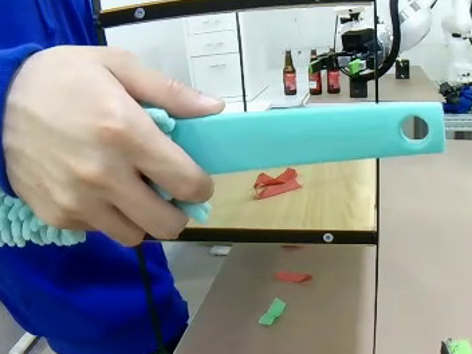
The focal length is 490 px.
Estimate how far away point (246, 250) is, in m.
0.691
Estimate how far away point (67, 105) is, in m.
0.209
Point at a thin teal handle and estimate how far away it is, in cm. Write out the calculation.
Location: (330, 133)
Edges: (305, 109), (310, 162)
Apparent size = √((310 − 305)² + (162 − 109)²) = 53 px
Actual size ≈ 2.7 cm
Depth = focal length × actual size ÷ apparent size = 490 × 2.7 ÷ 53 = 25.0 cm
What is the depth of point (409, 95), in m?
2.185
